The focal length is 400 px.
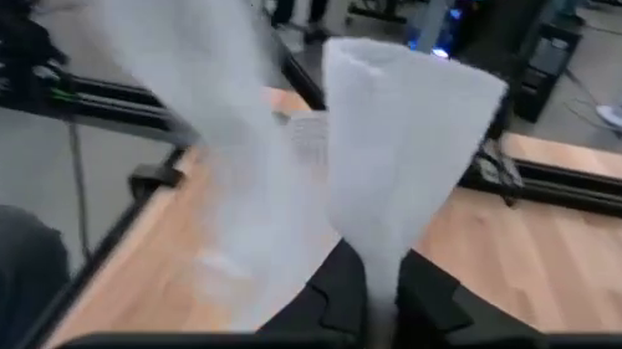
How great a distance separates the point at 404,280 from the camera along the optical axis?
0.076 meters

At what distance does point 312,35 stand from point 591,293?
2507 millimetres

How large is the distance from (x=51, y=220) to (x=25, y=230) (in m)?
0.940

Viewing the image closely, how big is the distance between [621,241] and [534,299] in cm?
19.0

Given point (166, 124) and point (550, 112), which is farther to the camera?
point (550, 112)

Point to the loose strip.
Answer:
[377,286]

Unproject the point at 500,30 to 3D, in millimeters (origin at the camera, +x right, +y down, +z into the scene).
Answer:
(207, -157, 432)

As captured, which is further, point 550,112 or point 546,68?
point 550,112

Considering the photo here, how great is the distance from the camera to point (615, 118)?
2325 millimetres

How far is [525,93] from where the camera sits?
2.208 m

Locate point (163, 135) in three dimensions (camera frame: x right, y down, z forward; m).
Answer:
(-0.199, -0.052, 0.557)

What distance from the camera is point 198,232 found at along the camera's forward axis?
0.424m

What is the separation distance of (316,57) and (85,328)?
7.760 ft

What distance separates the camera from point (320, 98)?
1.651ft

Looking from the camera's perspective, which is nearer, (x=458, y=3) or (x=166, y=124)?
(x=166, y=124)

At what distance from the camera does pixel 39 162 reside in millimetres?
1522

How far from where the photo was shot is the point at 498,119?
0.462 metres

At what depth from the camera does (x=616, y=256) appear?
0.461 meters
